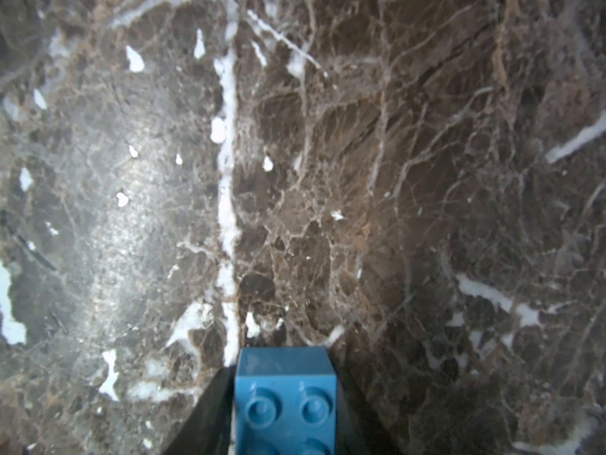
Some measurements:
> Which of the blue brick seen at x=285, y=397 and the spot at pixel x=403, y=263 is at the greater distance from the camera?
The spot at pixel x=403, y=263.
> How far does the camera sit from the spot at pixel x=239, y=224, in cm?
9.2cm.
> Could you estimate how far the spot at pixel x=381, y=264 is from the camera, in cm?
10.1cm.
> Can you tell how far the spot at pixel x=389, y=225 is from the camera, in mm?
101mm.
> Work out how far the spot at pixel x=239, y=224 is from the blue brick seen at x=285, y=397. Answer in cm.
5.5cm.
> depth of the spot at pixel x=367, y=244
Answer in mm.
100mm.
